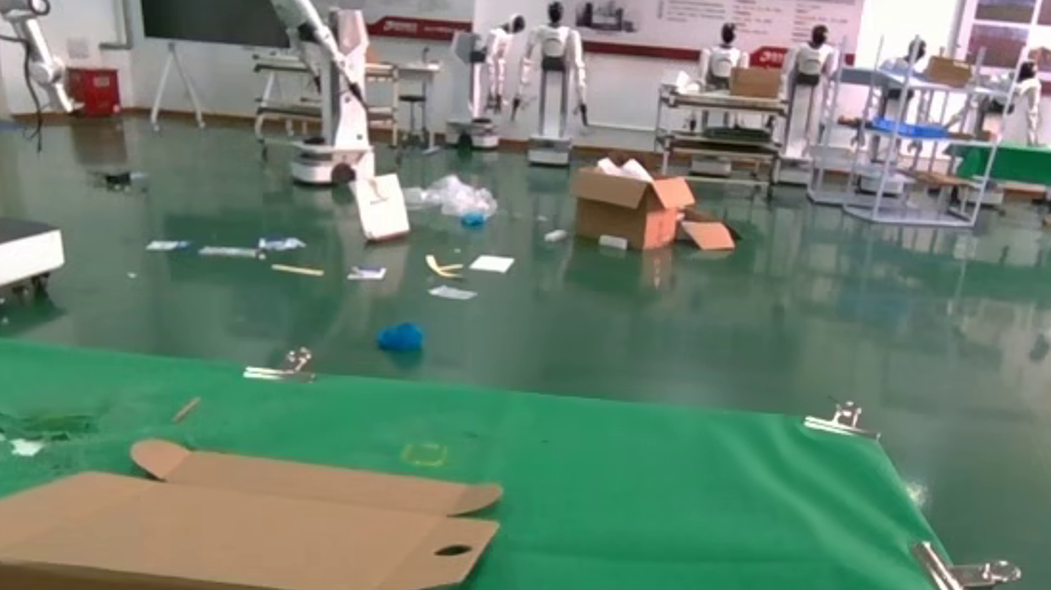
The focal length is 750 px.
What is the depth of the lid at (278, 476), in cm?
61.1
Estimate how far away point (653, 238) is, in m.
4.43
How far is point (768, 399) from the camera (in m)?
2.75
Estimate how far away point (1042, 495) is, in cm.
219.9
